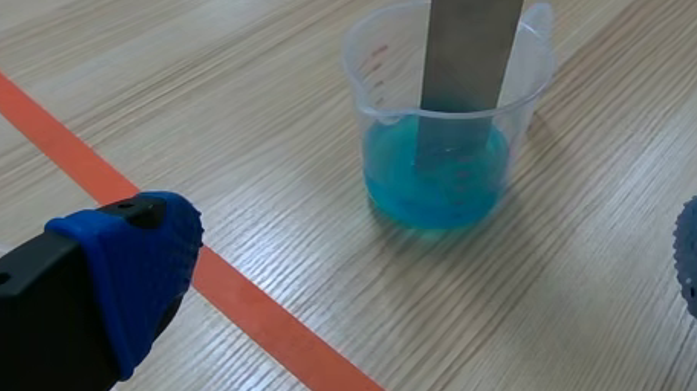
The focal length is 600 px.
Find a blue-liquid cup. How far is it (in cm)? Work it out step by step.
Location: (436, 165)
Edges: (356, 114), (531, 114)
Span in the image = 531 - 356 = 175 px
Physical span ~ 7.8 cm
Depth = focal length * physical span / span in the image = 600 * 7.8 / 175 = 26.7 cm
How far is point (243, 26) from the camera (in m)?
0.446
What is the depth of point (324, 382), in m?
0.255
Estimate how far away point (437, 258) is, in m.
0.300
